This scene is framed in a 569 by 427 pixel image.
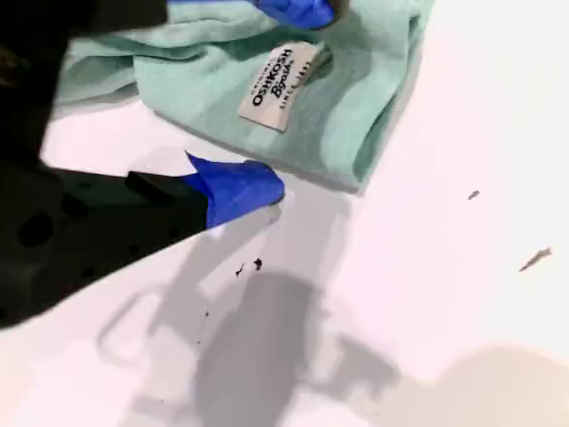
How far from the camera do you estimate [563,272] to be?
87mm

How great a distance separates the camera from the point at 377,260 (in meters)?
0.107

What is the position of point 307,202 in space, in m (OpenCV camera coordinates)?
(0.007, -0.003, 0.120)

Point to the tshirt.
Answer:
(177, 82)

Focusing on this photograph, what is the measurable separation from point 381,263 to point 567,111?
5.7 centimetres

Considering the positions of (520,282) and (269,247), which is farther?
(269,247)

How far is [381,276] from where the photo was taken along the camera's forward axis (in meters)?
0.106

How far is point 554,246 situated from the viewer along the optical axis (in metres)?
0.088

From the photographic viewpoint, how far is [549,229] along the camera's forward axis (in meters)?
0.089

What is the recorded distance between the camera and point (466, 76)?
105 millimetres

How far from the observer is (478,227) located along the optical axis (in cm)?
9.6

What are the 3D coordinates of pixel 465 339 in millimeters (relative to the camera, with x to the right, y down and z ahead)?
(41, 31, 94)

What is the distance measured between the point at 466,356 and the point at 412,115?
6.6cm

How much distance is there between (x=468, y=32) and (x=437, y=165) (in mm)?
40

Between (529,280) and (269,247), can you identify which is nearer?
(529,280)

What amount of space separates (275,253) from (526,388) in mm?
68

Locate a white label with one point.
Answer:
(280, 82)

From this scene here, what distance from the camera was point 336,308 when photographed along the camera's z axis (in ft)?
0.362
